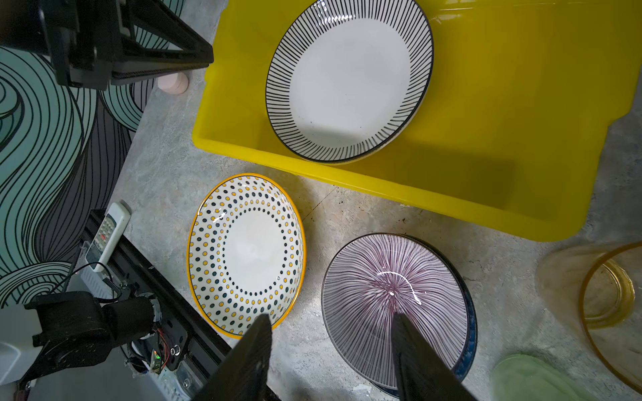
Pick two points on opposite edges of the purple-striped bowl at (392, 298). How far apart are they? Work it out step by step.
Physical span ≈ 11.7 cm
Edges: (326, 330), (468, 292)
Span in pixels = sqrt((468 - 326)^2 + (330 - 292)^2) = 147 px
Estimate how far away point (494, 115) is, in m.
0.239
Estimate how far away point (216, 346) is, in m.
0.346
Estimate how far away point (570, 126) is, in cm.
14.9
